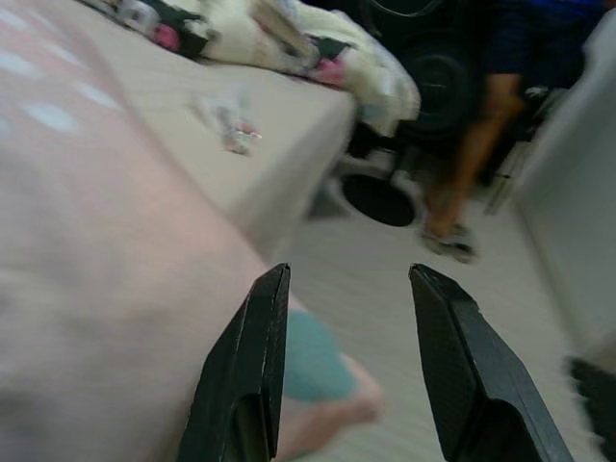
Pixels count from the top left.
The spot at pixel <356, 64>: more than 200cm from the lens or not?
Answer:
Nope.
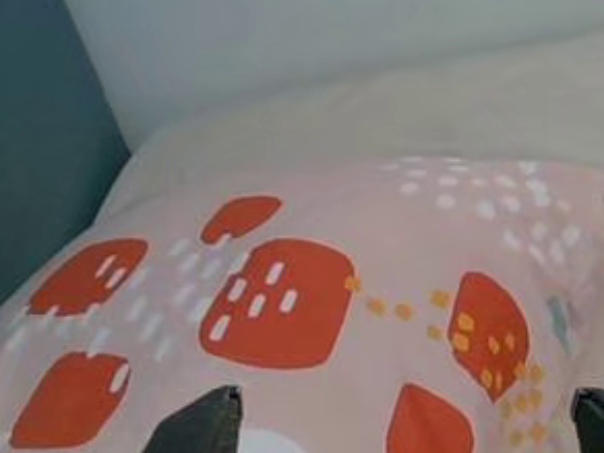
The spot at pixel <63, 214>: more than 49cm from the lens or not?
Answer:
Yep.
